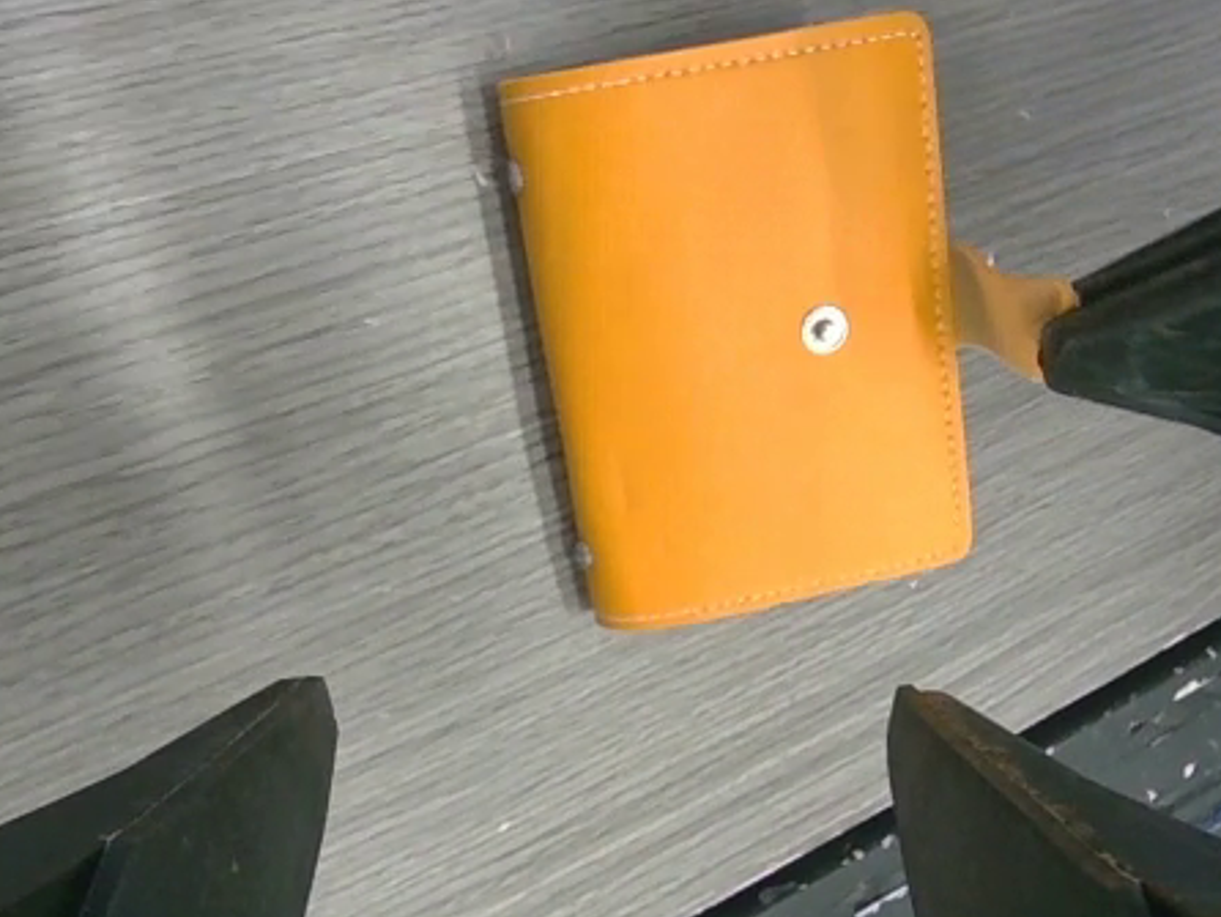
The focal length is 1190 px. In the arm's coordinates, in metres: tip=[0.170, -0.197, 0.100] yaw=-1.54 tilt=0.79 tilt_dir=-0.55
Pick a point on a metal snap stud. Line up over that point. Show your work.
Metal snap stud: pixel (825, 324)
Spot straight below the gripper: (384, 565)
Gap right in the image ~ 0.075 m
Gap up in the image ~ 0.045 m
Image right, in the arm's axes = (cos(yaw), sin(yaw)) = (cos(-1.54), sin(-1.54)) = (0.031, -1.000)
Image up, in the arm's axes = (-sin(yaw), cos(yaw)) = (1.000, 0.031)
Move = gap right * image right + gap up * image up = 0.075 * (0.031, -1.000) + 0.045 * (1.000, 0.031) = (0.047, -0.074) m
New position = tip + move = (0.170, -0.197) + (0.047, -0.074) = (0.217, -0.271) m
Length of the move = sqrt(0.047**2 + (-0.074)**2) = 0.088 m
Already lined up (within 0.02 m)? 0.088 >= 0.02, so no
